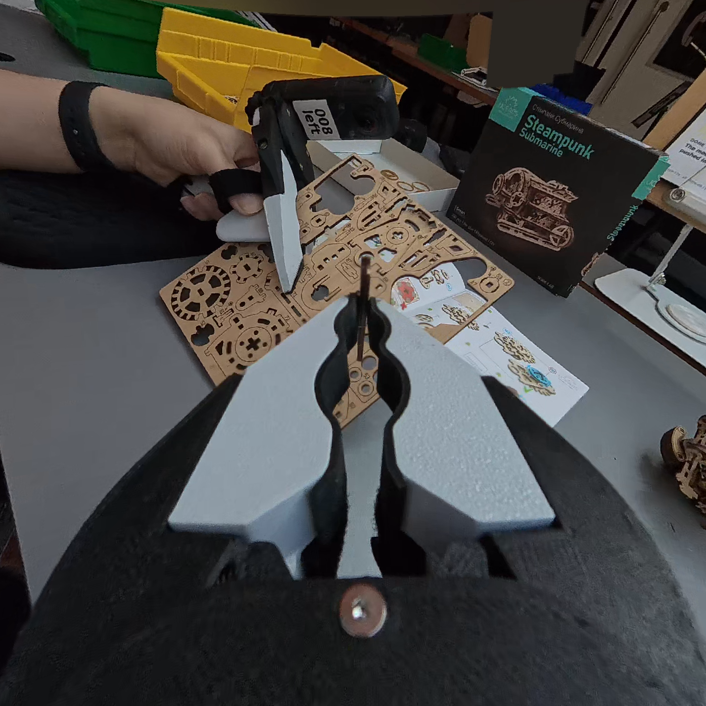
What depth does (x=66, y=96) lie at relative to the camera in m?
0.283

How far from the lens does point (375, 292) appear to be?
0.838 feet

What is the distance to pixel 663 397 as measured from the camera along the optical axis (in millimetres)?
382

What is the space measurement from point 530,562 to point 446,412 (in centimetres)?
3.2

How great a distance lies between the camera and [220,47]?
0.578m

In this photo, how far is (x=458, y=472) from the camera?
2.86 inches

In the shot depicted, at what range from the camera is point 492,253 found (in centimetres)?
50.9

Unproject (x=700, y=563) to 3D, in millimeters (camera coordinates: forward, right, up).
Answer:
(259, 229, -137)

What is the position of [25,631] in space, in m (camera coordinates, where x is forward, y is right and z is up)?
(0.056, -0.042, -0.036)

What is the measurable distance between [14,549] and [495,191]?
557 mm

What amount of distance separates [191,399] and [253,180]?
152 millimetres

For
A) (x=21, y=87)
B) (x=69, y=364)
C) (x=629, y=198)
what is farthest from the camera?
(x=629, y=198)

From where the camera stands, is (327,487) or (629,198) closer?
(327,487)

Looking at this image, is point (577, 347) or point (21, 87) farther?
point (577, 347)

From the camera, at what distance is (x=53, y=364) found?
238 millimetres

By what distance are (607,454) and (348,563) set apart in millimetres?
226

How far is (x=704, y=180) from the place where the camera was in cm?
40.0

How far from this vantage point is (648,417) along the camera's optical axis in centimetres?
35.3

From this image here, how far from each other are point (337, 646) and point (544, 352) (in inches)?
15.07

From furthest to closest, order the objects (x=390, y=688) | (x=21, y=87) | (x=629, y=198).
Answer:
(x=629, y=198) → (x=21, y=87) → (x=390, y=688)

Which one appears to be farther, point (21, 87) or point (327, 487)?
point (21, 87)

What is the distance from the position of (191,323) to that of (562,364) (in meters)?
0.326

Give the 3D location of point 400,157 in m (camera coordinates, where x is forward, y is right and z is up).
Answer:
(0.630, 0.081, 0.321)
